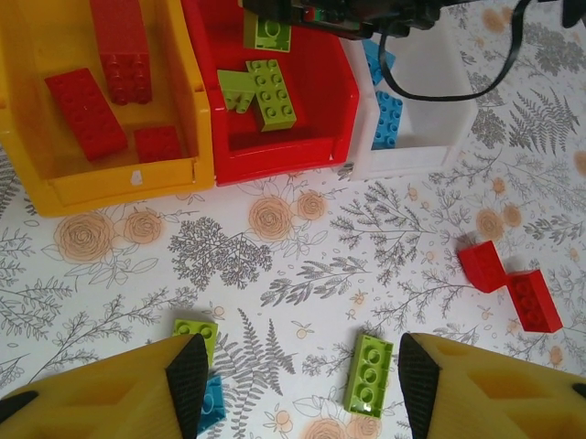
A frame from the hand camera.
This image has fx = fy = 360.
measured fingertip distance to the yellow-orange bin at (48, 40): 0.334 m
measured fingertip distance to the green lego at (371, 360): 0.247 m
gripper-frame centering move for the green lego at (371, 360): right: 0.064 m, down: 0.177 m
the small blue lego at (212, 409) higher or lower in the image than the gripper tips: lower
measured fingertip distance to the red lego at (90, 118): 0.259 m
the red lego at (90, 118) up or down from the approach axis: up
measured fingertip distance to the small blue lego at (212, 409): 0.213 m
